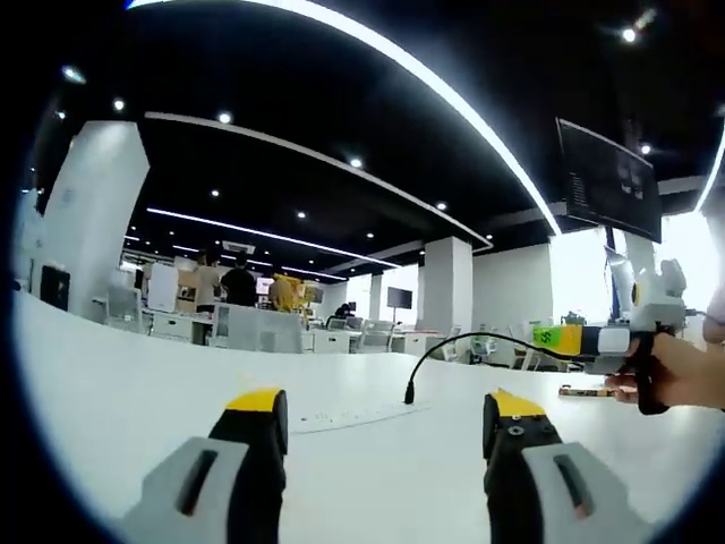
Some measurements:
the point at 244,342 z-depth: 1128 millimeters
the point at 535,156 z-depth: 2255 millimeters
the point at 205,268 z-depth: 2571 millimeters
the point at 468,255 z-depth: 4635 millimeters
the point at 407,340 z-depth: 2906 millimeters
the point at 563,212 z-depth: 3011 millimeters
